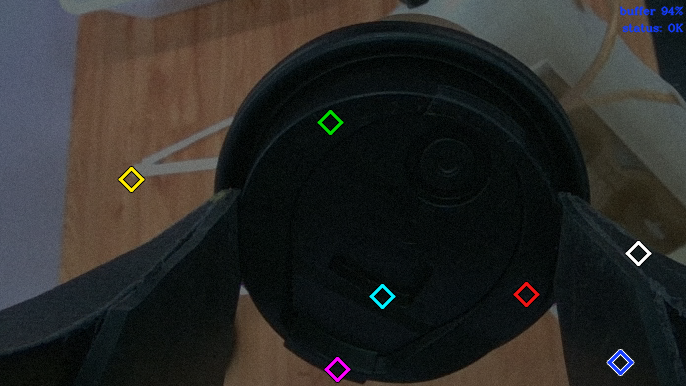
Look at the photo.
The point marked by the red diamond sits 14.3 cm from the camera.
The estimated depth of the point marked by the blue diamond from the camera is 10.0 cm.
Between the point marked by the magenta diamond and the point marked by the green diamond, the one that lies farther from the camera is the point marked by the magenta diamond.
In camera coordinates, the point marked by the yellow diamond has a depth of 80.0 cm.
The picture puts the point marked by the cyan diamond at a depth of 14.7 cm.
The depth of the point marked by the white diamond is 10.3 cm.
